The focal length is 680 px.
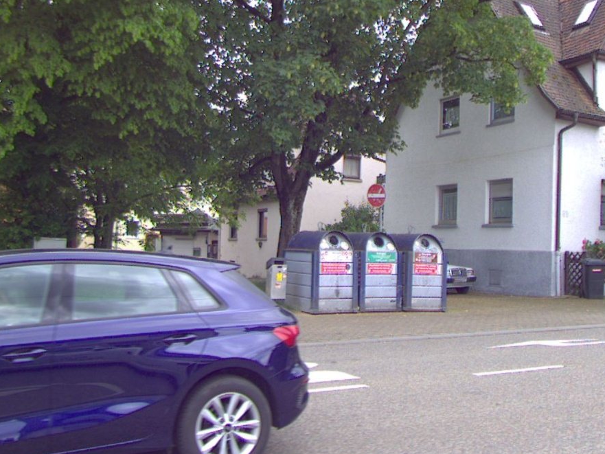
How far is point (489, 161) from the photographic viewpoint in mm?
21849

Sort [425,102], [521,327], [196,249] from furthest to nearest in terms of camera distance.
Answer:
[196,249] > [425,102] > [521,327]

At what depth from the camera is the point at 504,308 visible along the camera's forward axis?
15659 millimetres

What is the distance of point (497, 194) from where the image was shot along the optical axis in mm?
21855

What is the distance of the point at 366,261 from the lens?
1443 centimetres

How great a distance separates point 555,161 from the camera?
782 inches

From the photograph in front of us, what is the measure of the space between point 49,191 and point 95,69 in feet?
15.4

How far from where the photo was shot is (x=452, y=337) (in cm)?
1128

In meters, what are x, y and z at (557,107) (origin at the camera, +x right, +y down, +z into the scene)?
(7.22, -3.24, 19.28)

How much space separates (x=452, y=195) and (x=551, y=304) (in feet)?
25.4

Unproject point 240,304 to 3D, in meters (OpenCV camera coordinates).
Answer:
(-0.43, 0.51, 4.63)

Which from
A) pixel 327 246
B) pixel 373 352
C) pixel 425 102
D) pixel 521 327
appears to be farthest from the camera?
pixel 425 102

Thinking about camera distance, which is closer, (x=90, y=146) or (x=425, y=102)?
(x=90, y=146)

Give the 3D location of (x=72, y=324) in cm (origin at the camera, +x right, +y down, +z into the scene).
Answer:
(-136, 55, 395)

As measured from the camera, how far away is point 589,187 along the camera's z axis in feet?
67.6

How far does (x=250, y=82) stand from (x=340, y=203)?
69.6ft

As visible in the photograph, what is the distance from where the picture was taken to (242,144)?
20.0 m

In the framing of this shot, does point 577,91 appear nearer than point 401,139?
Yes

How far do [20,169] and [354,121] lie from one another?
9206 millimetres

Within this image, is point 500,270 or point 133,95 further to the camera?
point 500,270

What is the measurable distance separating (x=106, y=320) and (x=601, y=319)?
12126mm

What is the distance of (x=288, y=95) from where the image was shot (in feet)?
44.4

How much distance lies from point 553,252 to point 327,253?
8.78 meters
